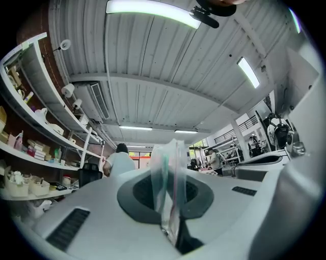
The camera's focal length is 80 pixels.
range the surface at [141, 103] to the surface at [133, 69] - 1.0 m
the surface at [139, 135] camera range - 4.2 m
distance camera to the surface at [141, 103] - 2.2 m
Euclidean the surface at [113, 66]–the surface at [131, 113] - 1.6 m
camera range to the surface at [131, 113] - 2.6 m
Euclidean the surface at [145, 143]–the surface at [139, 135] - 0.9 m
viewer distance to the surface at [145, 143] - 4.8 m
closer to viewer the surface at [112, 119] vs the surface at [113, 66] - The surface at [113, 66]
